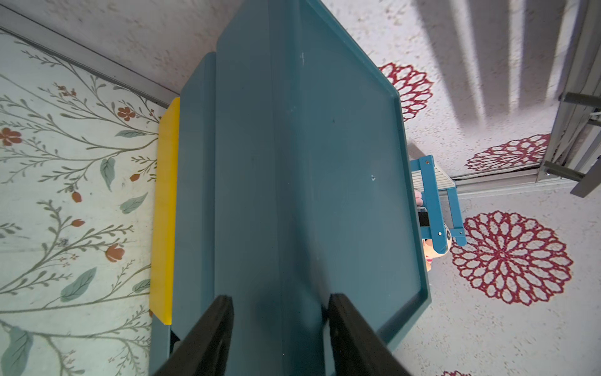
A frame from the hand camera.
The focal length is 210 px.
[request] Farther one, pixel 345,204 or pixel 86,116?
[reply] pixel 86,116
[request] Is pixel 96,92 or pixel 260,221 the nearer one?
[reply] pixel 260,221
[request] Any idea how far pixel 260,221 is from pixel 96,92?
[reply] roughly 10.0 inches
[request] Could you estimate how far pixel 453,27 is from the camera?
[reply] roughly 8.9 inches
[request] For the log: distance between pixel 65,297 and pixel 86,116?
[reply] roughly 6.5 inches
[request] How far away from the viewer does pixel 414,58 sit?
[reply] roughly 10.2 inches
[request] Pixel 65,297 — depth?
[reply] roughly 7.4 inches
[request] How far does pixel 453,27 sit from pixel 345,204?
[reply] roughly 9.6 inches
